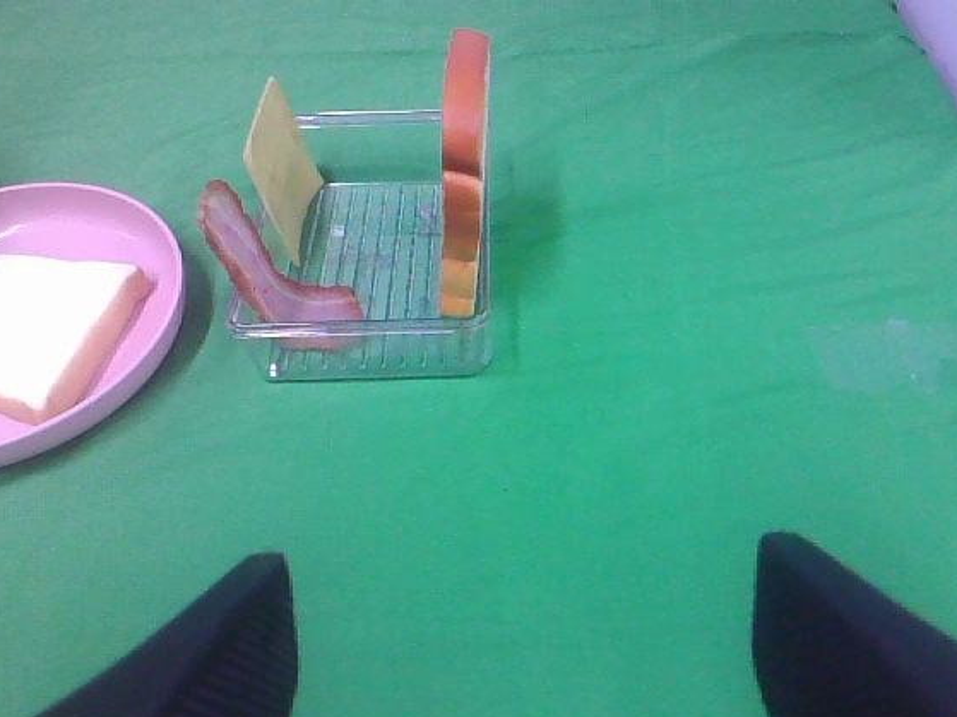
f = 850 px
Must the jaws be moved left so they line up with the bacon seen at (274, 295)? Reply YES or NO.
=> YES
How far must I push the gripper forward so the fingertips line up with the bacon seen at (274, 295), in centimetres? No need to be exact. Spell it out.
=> Thirty-six centimetres
